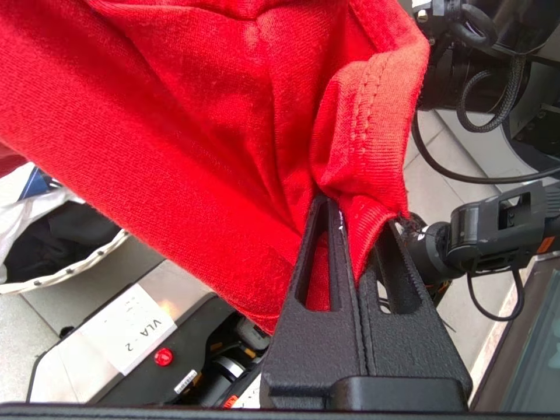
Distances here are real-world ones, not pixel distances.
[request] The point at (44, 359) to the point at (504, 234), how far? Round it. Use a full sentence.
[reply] Between the point at (44, 359) and the point at (504, 234), the distance is 63 centimeters.
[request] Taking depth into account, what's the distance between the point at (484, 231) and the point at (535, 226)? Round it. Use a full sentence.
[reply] From the point at (484, 231) to the point at (535, 226) it is 6 centimeters.
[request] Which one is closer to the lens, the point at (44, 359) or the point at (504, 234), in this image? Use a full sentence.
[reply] Comparing how far the point at (44, 359) and the point at (504, 234) are from the camera, the nearer is the point at (504, 234).
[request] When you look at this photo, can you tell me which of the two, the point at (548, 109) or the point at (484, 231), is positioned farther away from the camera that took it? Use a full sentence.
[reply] Of the point at (548, 109) and the point at (484, 231), the camera is farther from the point at (484, 231).
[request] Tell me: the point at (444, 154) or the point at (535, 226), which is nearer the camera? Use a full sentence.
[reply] Measured from the camera, the closer of the point at (444, 154) and the point at (535, 226) is the point at (535, 226).
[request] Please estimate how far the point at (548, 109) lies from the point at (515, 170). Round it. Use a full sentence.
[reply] A straight line from the point at (548, 109) to the point at (515, 170) would be 129 centimeters long.
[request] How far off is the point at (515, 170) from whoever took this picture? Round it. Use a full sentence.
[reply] The camera is separated from the point at (515, 170) by 134 centimeters.
